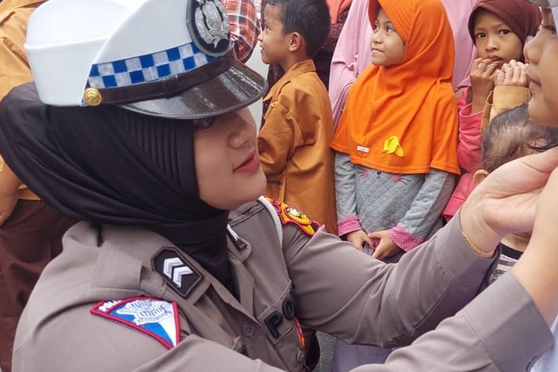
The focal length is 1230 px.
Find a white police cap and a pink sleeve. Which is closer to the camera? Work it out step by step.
White police cap: pixel (141, 47), depth: about 126.1 cm
Pink sleeve: pixel (469, 135), depth: about 249.7 cm
Compare the depths: 126.1 < 249.7
Answer: white police cap
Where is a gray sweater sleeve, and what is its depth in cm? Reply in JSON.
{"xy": [344, 186], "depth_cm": 254.4}
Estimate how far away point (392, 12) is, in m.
2.48
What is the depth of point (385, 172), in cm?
246.7
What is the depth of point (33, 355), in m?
1.22
